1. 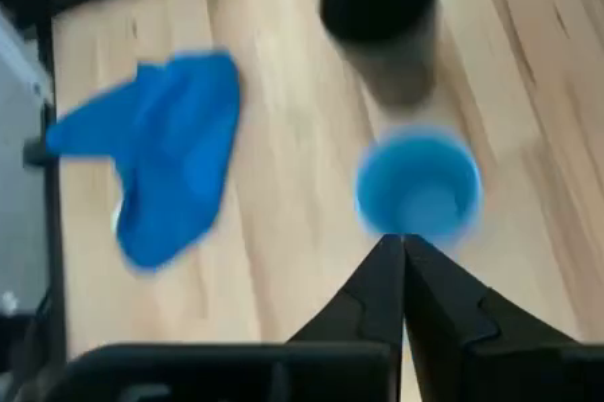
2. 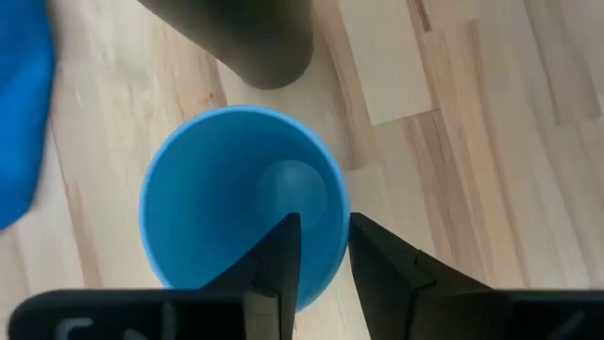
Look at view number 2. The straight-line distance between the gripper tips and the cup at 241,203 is 8.9 centimetres.
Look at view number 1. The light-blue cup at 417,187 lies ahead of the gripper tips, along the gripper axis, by 23.8 centimetres.
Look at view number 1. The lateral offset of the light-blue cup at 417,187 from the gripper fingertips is 3.1 centimetres right.
